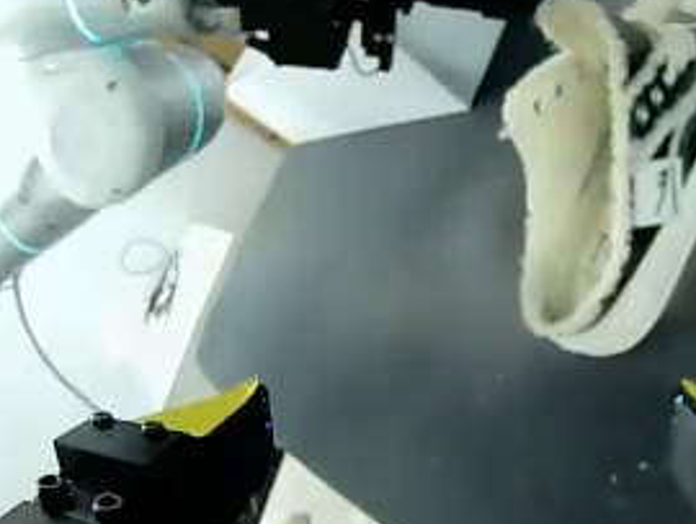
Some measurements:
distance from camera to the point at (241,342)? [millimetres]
675 mm
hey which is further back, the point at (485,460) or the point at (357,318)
the point at (357,318)
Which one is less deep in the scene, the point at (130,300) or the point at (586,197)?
the point at (586,197)
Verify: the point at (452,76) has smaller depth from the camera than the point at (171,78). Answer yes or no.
no
